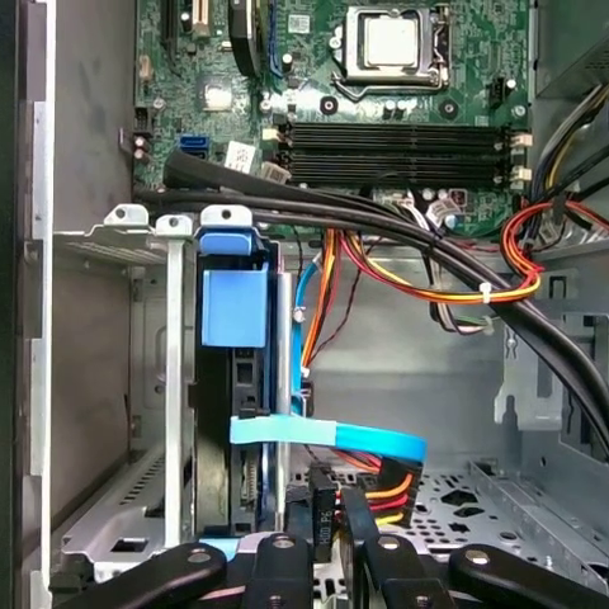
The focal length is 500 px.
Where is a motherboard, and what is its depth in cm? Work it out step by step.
Position in the image: (395, 100)
Opposite edges: (136, 118), (527, 118)
Size in the image = 527 − 136 = 391 px
Real size ≈ 24.3 cm
Distance from the camera = focal length × real size ÷ size in the image = 500 × 24.3 ÷ 391 = 31.1 cm
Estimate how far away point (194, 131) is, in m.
0.31
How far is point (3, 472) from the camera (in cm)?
15.5
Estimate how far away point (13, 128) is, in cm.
15.4
